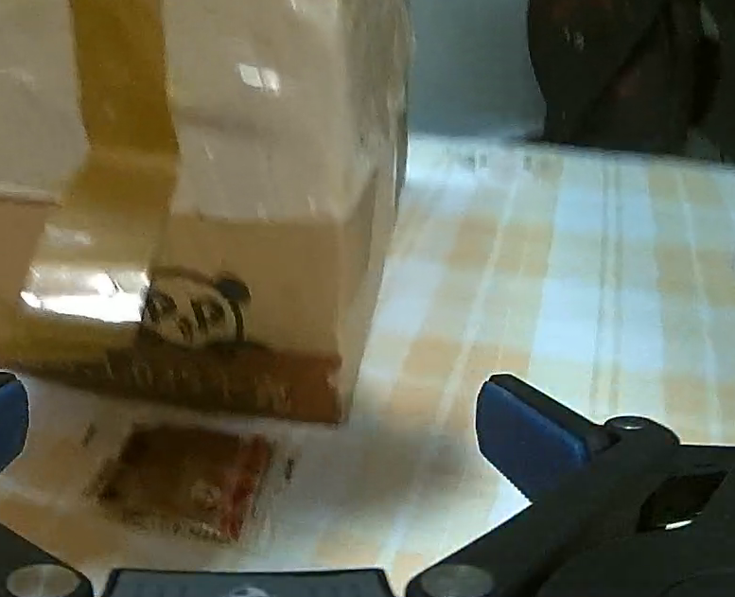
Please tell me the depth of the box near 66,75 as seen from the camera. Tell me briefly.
Close to 176 mm.
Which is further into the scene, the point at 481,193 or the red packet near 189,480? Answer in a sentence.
The point at 481,193 lies farther out.
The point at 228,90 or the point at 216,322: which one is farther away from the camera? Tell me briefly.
the point at 216,322
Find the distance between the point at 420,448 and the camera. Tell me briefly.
240 mm from the camera.
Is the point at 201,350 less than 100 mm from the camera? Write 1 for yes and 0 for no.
0
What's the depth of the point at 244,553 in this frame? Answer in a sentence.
That's 204 mm.
